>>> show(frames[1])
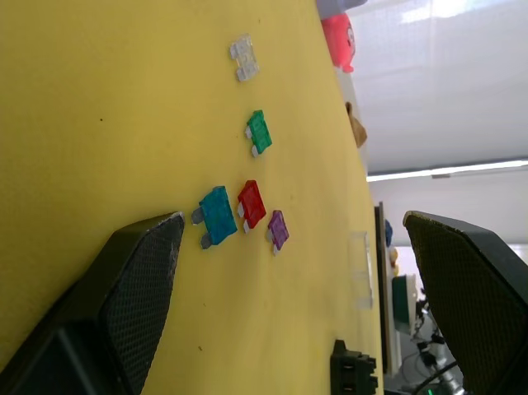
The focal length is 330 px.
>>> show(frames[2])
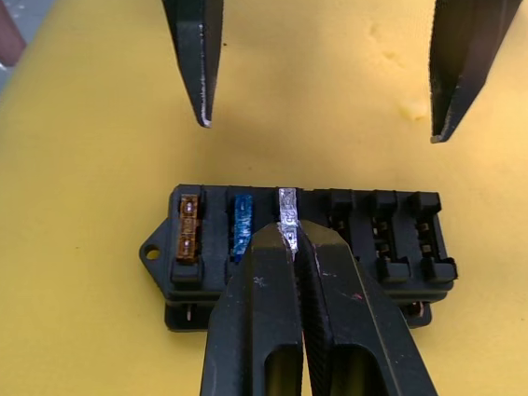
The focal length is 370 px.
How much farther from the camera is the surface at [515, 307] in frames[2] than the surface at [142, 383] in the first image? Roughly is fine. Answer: 7 cm
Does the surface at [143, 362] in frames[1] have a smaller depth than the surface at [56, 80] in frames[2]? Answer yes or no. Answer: Yes
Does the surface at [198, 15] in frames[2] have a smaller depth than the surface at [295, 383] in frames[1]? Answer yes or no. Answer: Yes
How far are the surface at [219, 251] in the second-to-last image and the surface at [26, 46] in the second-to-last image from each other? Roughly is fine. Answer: 8 cm
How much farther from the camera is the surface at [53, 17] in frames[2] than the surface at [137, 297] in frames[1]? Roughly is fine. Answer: 11 cm
